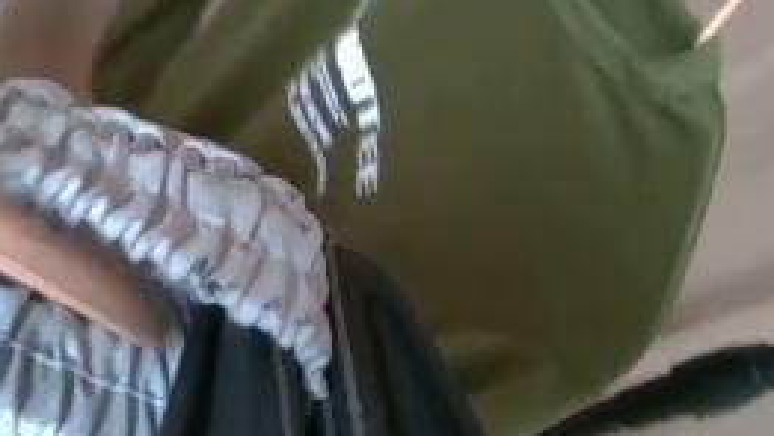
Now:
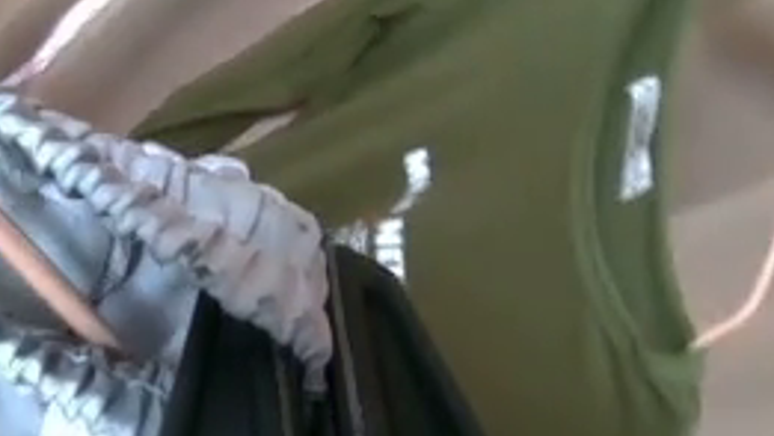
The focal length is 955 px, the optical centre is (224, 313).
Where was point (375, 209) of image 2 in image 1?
[334, 25]
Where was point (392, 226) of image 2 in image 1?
[351, 39]
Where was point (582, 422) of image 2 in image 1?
[592, 179]
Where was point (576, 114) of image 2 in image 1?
out of view
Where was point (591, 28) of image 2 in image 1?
out of view
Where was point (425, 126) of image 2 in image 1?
out of view
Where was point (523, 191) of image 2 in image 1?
out of view
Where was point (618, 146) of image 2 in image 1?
out of view
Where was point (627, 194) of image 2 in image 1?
out of view
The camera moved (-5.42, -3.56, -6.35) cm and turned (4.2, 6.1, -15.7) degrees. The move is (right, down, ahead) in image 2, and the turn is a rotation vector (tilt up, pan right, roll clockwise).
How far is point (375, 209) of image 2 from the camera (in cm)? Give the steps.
Same point in image 1: (334, 25)
Lens distortion: small
Without the rotation = (334, 25) rotated by (-4.2, -6.1, 15.7) degrees = (294, 127)
Parallax in y = 127 − 209 = -82 px
Pixels from centre = 127 − 313 = -186 px
Depth = (focal length × move down − pixels from centre × move ahead) / parallax = (955 × (-3.56) − (-186) × (-6.35)) / (-82) = (-3399.8 − 1181.1) / (-82) = -4580.9 / (-82) = 55.9 cm
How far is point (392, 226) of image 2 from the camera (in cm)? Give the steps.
Same point in image 1: (351, 39)
Lens distortion: small
Without the rotation = (351, 39) rotated by (-4.2, -6.1, 15.7) degrees = (306, 145)
Parallax in x = 306 − 392 = -86 px
Pixels from centre = 306 − 224 = 82 px
Depth = (focal length × move right − pixels from centre × move ahead) / parallax = (955 × (-5.42) − 82 × (-6.35)) / (-86) = (-5176.1 − (-520.7)) / (-86) = -4655.4 / (-86) = 54.1 cm
